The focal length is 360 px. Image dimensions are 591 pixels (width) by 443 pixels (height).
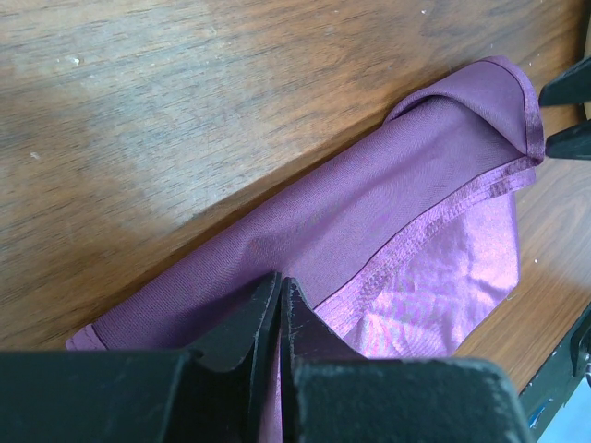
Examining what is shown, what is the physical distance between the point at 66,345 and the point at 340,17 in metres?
0.155

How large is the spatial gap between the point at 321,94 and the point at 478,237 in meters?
0.148

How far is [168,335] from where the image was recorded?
0.408 ft

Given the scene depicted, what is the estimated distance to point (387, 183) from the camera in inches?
6.86

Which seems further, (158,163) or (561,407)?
(561,407)

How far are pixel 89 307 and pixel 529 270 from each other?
34.5cm

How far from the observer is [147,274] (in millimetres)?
122

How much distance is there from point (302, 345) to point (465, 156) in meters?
0.162

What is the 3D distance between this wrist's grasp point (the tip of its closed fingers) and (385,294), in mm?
72

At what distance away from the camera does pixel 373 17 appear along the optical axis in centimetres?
15.4

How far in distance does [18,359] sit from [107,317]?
0.302ft

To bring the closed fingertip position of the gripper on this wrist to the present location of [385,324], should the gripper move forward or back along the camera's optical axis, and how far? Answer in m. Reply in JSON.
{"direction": "forward", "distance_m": 0.050}

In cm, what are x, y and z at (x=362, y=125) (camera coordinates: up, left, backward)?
(4.5, -2.8, -16.5)

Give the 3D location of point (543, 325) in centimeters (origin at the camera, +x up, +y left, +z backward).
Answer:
(-10.7, -25.8, -37.9)

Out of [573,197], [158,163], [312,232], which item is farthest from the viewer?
[573,197]

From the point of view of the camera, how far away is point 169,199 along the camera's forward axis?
12.1cm

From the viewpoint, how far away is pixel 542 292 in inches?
13.94

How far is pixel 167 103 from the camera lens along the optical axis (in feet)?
0.374

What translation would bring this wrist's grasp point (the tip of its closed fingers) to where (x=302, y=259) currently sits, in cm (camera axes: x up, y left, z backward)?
(0.9, -0.9, -0.8)

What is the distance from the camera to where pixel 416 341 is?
0.706 ft

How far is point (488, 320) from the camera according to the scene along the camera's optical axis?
29.4cm

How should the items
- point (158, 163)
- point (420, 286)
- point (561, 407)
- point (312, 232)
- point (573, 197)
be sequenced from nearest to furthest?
point (158, 163)
point (312, 232)
point (420, 286)
point (573, 197)
point (561, 407)

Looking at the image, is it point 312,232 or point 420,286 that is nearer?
point 312,232

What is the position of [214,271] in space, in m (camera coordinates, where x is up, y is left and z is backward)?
(-0.017, 0.031, -0.127)

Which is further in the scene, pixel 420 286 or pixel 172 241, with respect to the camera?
pixel 420 286

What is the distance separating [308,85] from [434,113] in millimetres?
70

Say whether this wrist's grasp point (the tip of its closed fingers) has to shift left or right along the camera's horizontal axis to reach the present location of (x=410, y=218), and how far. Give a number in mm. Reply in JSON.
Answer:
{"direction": "right", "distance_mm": 66}
